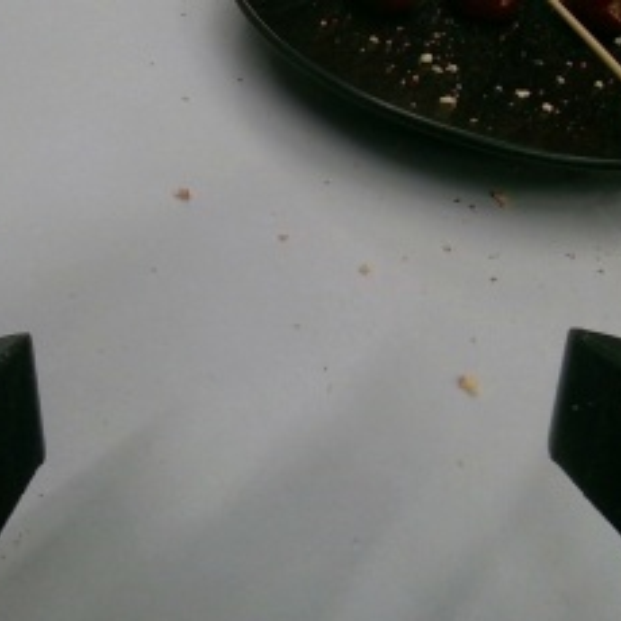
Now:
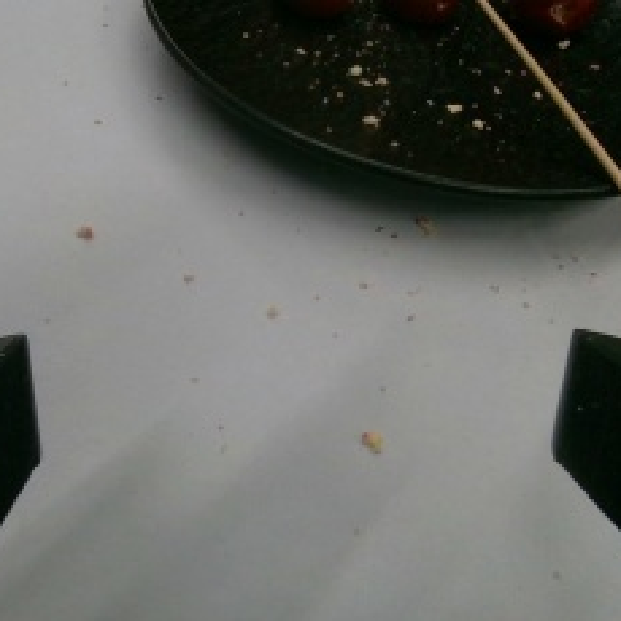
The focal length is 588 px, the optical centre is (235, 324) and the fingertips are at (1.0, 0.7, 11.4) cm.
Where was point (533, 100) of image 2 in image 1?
[595, 89]
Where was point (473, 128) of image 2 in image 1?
[543, 111]
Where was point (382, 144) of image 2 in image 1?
[460, 120]
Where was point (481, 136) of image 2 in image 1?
[551, 118]
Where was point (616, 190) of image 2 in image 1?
out of view
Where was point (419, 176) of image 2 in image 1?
[499, 144]
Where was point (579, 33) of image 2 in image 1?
out of view
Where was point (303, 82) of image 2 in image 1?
[380, 66]
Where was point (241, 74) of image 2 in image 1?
[322, 54]
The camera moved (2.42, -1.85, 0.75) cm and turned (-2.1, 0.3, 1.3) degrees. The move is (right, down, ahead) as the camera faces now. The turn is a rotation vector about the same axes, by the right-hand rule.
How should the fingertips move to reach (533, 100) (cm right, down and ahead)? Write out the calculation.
Same point in image 1: (595, 89)
Lens distortion: small
Corrected for the turn = (595, 89) rotated by (2.1, -0.3, -1.3) degrees = (591, 56)
Disparity in x = 591 − 533 = 58 px
Pixels from centre = 591 − 235 = 356 px
Depth = (focal length × move right − pixels from centre × move ahead) ÷ disparity = (588 × 2.42 − 356 × 0.75) ÷ 58 = (1422.96 − 267) ÷ 58 = 1155.96 ÷ 58 = 19.9 cm
Right of the camera = (x − centre x) × depth ÷ focal length = (533 − 235) × 19.9 ÷ 588 = 10.1 cm
Down from the camera = (y − centre y) × depth ÷ focal length = (100 − 324) × 19.9 ÷ 588 = -7.6 cm
Offset = (right, down, depth) − fingertips = (10.1, -7.6, 19.9) − (1.0, 0.7, 11.4) = (9.1, -8.3, 8.5) cm
Between the fingers? no
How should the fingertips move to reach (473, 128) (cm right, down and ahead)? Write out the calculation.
Same point in image 1: (543, 111)
Lens distortion: small
Corrected for the turn = (543, 111) rotated by (2.1, -0.3, -1.3) degrees = (538, 80)
Disparity in x = 538 − 473 = 65 px
Pixels from centre = 538 − 235 = 303 px
Depth = (focal length × move right − pixels from centre × move ahead) ÷ disparity = (588 × 2.42 − 303 × 0.75) ÷ 65 = (1422.96 − 227.25) ÷ 65 = 1195.71 ÷ 65 = 18.4 cm
Right of the camera = (x − centre x) × depth ÷ focal length = (473 − 235) × 18.4 ÷ 588 = 7.4 cm
Down from the camera = (y − centre y) × depth ÷ focal length = (128 − 324) × 18.4 ÷ 588 = -6.1 cm
Offset = (right, down, depth) − fingertips = (7.4, -6.1, 18.4) − (1.0, 0.7, 11.4) = (6.4, -6.8, 7.0) cm
Between the fingers? no
